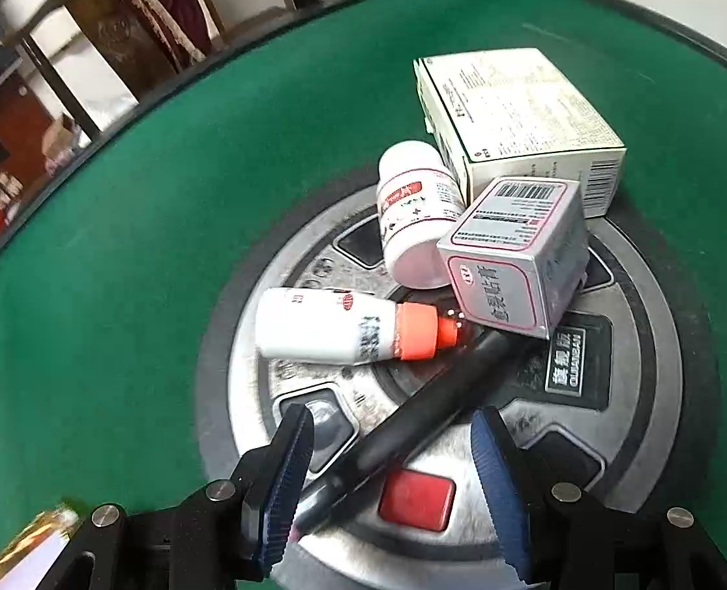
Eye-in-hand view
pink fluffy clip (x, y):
Not found
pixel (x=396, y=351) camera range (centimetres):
13.4
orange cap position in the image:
(x=417, y=331)
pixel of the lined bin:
No lined bin visible
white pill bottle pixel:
(x=415, y=215)
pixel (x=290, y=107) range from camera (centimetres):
26.8
